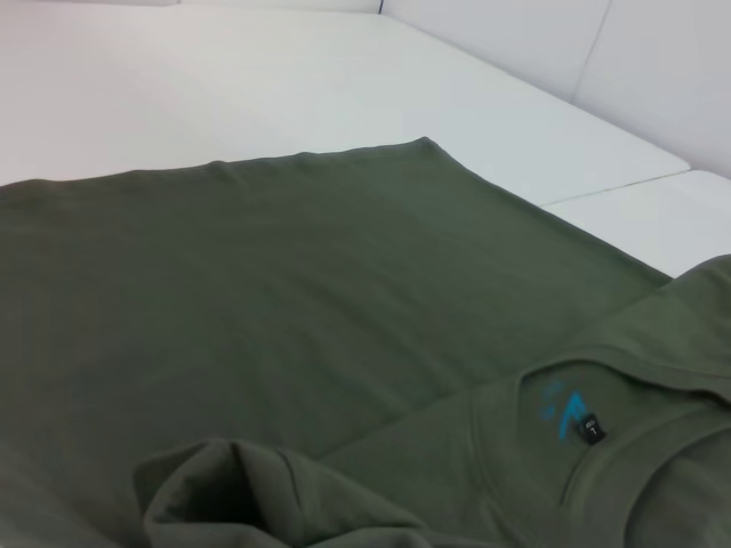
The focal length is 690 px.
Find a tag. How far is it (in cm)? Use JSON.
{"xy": [589, 430], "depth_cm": 37.8}
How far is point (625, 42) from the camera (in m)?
0.907
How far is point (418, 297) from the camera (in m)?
0.452
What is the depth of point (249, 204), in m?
0.502
